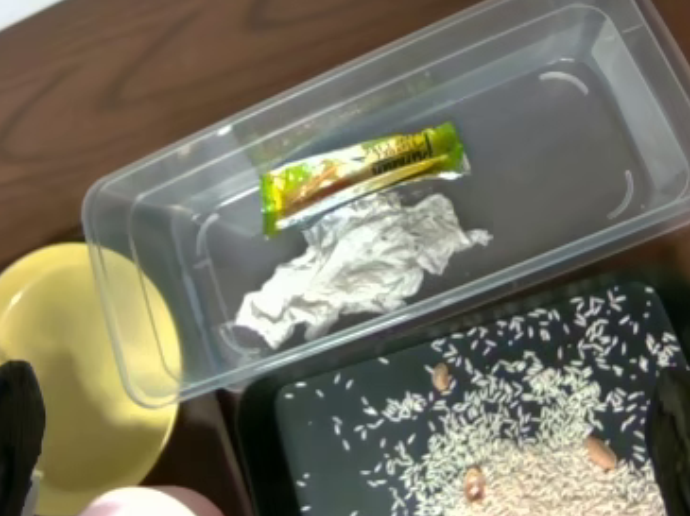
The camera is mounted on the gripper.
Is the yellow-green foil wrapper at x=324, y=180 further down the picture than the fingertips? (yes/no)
no
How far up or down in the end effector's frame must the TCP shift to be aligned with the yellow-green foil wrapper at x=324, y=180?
down 3.4 inches
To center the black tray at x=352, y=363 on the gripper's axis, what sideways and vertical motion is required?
right 0.3 inches; down 7.6 inches
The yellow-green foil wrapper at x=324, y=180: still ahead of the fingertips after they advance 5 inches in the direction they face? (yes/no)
yes
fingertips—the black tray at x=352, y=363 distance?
12.2 inches
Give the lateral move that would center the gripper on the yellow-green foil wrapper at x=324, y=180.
left 0.4 inches
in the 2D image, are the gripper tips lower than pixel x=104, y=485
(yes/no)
no
